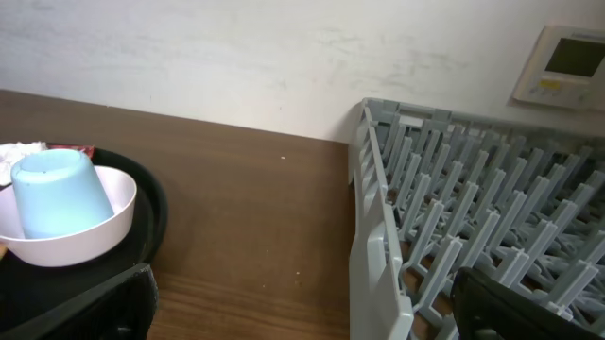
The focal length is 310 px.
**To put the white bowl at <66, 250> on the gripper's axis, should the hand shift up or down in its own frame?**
down

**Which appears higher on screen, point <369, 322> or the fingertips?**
the fingertips

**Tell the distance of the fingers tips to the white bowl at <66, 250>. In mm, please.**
269

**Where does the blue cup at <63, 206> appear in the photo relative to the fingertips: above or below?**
above

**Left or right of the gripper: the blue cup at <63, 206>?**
left

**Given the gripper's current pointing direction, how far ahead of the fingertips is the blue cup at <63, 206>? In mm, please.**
152

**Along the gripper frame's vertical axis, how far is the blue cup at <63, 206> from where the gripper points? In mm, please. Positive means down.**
67

